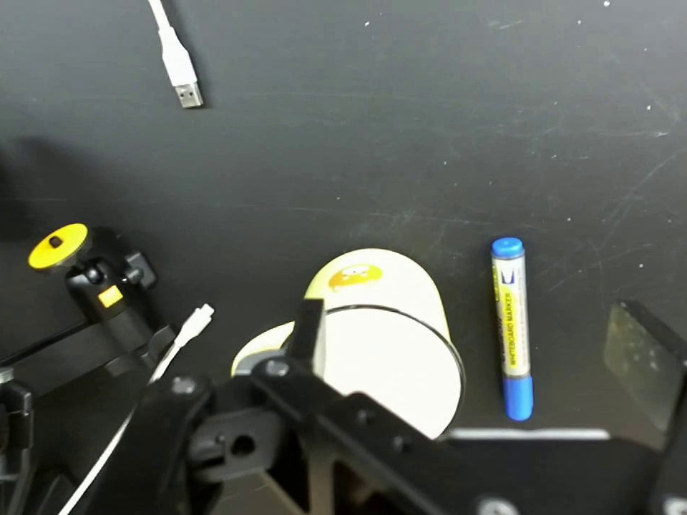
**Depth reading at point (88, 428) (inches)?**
15.8 inches

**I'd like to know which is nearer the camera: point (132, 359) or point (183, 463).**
Point (183, 463)

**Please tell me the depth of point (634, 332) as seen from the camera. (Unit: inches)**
5.5 inches

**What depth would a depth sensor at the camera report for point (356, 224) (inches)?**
12.5 inches

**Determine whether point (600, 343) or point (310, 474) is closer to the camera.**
Point (310, 474)

